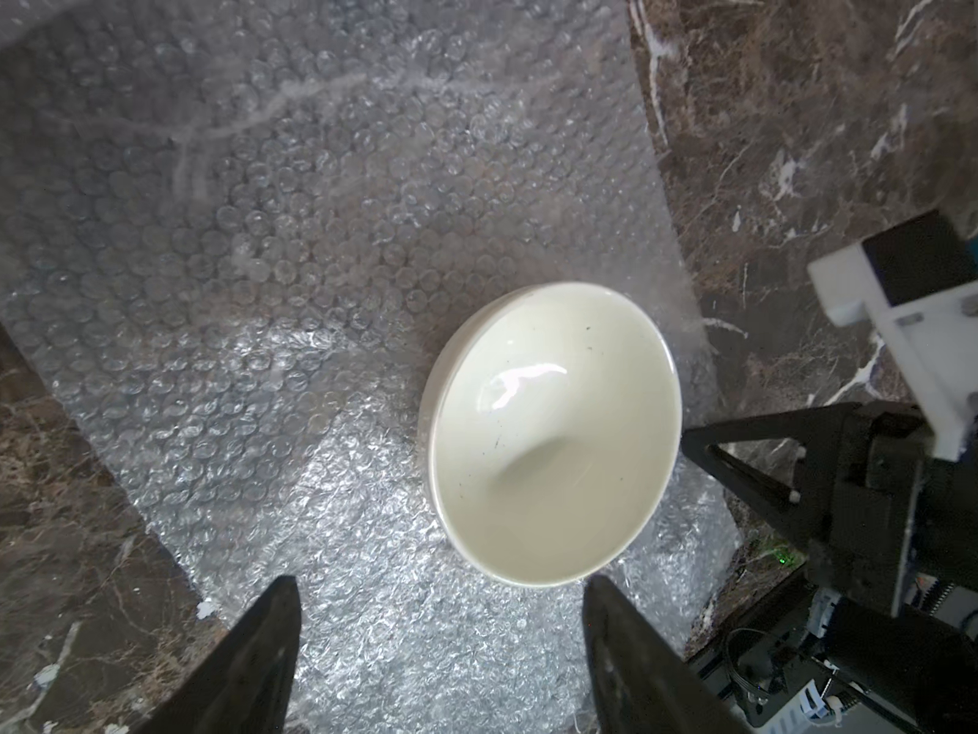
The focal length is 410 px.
[INFO] the plain cream bowl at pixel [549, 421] along-axis offset from fingertips: 11.3 centimetres.
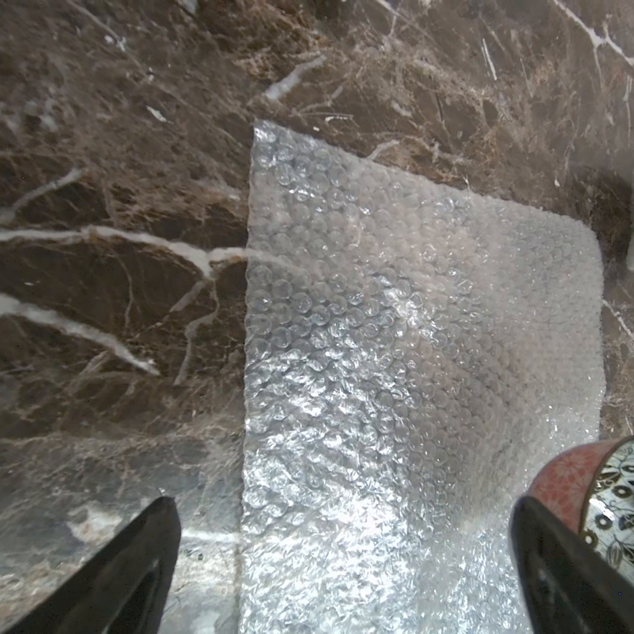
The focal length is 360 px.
[INFO] the bubble wrap at pixel [425, 381] along-axis offset from fingertips: 11.2 centimetres.
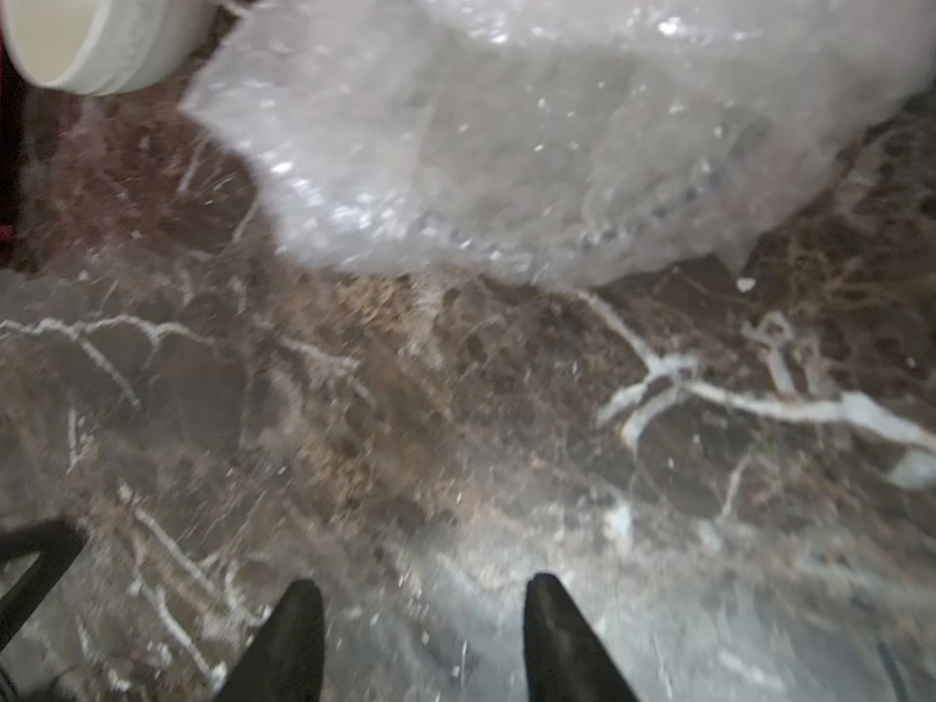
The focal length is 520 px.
[INFO] the cream-white bowl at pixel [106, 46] along-axis offset from fingertips: 17.3 centimetres.
